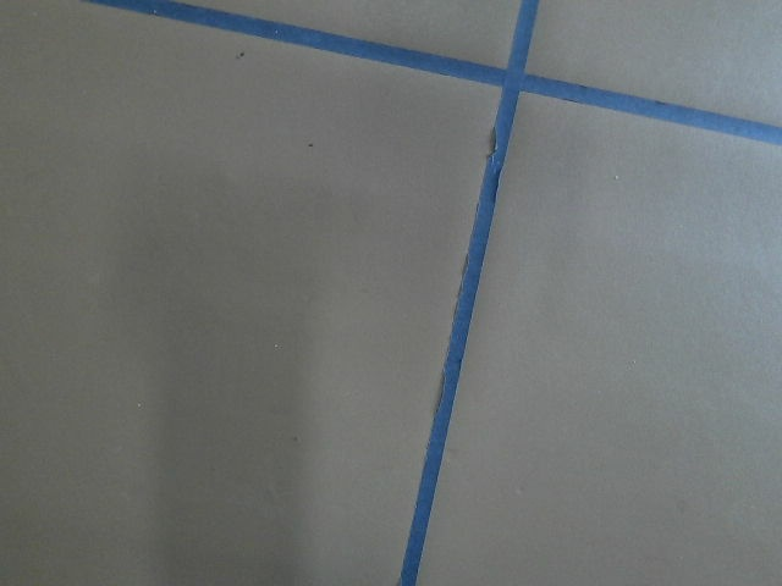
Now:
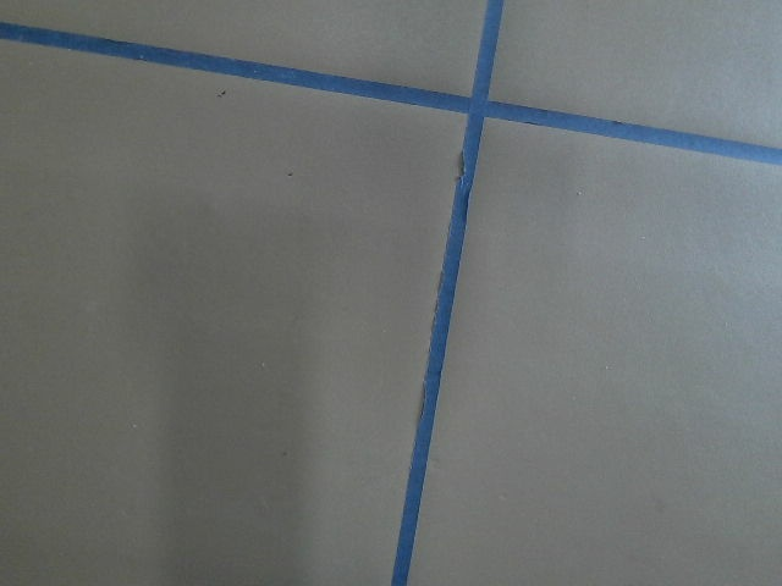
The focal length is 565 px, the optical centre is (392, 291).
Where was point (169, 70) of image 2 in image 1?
[184, 27]
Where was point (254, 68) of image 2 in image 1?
[276, 29]
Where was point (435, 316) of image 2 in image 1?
[458, 302]
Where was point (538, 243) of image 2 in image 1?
[570, 228]
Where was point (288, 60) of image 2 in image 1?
[313, 21]
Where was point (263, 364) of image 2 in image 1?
[275, 345]
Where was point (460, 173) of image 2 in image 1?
[491, 151]
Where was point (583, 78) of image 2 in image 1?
[627, 54]
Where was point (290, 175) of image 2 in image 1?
[310, 145]
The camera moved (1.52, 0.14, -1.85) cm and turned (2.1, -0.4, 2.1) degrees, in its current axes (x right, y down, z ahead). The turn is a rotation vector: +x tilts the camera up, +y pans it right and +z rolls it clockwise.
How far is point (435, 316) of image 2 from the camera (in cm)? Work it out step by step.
In image 1: (458, 302)
Lens distortion: small
Corrected for the turn = (458, 302) rotated by (-2.1, 0.4, -2.1) degrees = (463, 320)
Shift in x = 463 - 435 = 28 px
Pixels from centre = 463 - 392 = 71 px
Depth = (focal length · move right - pixels from centre · move ahead) / shift = (565 · 1.52 - 71 · (-1.85)) / 28 = (858.8 - (-131.35)) / 28 = 990.15 / 28 = 35.4 cm
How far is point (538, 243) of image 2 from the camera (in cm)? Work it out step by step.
In image 1: (570, 228)
Lens distortion: small
Corrected for the turn = (570, 228) rotated by (-2.1, 0.4, -2.1) degrees = (572, 242)
Shift in x = 572 - 538 = 34 px
Pixels from centre = 572 - 392 = 180 px
Depth = (focal length · move right - pixels from centre · move ahead) / shift = (565 · 1.52 - 180 · (-1.85)) / 34 = (858.8 - (-333)) / 34 = 1191.8 / 34 = 35.1 cm
